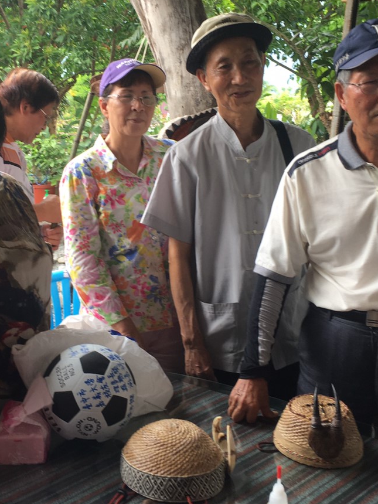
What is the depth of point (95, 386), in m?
1.510
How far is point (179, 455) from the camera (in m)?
1.353
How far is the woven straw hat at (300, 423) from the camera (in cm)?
152.5
